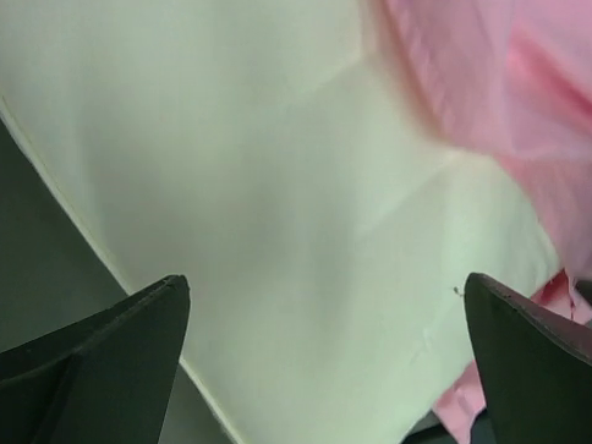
How far away from the viewer does the pillow @ (202, 88) sit (m)? Return JSON. -> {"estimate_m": 0.249}
If you want to line up with the pillow @ (202, 88), is it a left or a right move? Return JSON. -> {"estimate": "left"}
